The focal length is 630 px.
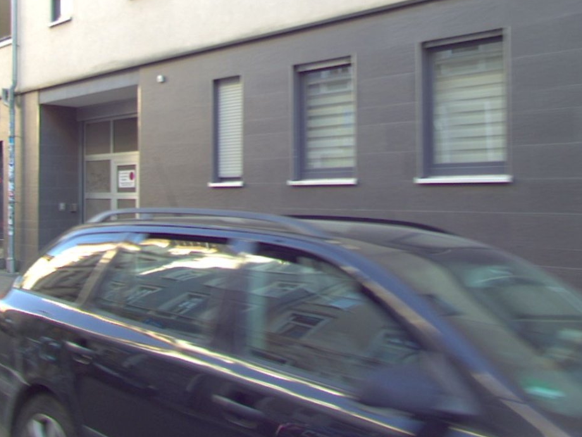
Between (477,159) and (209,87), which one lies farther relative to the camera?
(209,87)

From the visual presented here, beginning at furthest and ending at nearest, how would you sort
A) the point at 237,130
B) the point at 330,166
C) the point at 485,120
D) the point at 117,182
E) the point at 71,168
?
the point at 71,168 > the point at 117,182 > the point at 237,130 > the point at 330,166 > the point at 485,120

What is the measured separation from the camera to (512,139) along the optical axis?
599 centimetres

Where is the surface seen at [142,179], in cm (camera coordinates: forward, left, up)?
(1079, 256, 66)

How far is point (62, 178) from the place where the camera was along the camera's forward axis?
1180cm

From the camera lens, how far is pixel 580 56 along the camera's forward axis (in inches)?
209

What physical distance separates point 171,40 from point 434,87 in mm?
4258

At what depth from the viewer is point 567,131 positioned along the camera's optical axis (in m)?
5.38

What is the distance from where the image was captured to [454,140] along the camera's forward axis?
642 centimetres

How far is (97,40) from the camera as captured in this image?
10077 mm

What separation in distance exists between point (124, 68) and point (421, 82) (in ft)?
16.9

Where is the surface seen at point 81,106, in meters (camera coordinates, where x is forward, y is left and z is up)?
(11.70, 3.93, 2.05)

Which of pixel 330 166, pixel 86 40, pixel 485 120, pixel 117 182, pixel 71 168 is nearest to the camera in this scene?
pixel 485 120

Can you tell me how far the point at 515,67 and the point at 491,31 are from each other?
44cm

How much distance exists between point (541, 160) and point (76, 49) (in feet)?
26.3

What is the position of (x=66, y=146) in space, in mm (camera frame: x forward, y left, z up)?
(11797, 4235, 1319)

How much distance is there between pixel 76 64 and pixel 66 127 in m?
1.69

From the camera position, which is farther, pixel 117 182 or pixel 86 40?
pixel 117 182

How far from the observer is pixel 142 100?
34.7 feet

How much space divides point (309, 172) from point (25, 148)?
22.3 feet

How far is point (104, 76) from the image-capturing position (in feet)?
32.7

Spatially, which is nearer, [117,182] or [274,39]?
[274,39]

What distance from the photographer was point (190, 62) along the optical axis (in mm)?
8557
